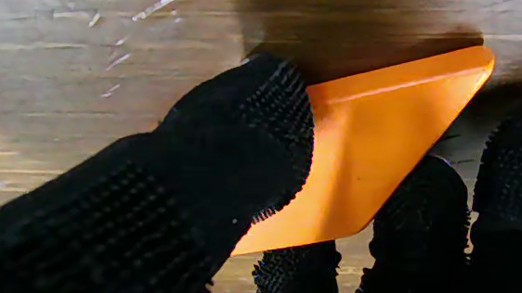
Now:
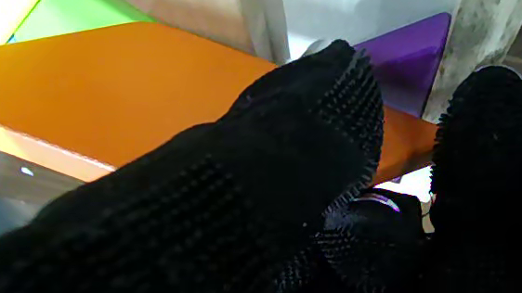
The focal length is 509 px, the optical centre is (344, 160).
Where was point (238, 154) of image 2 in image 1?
on the gripper
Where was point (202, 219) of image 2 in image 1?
on the gripper
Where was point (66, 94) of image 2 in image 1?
out of view
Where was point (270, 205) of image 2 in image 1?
on the gripper
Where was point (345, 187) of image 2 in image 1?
on the gripper
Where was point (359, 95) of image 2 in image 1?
on the gripper
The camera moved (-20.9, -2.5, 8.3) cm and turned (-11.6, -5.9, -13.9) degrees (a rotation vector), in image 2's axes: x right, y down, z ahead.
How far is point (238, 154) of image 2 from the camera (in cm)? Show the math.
In image 1: it moves with the camera, so can't triangulate
Estimated depth ~ 6.9 cm
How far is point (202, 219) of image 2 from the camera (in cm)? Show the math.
In image 1: it moves with the camera, so can't triangulate
Estimated depth ~ 6.2 cm
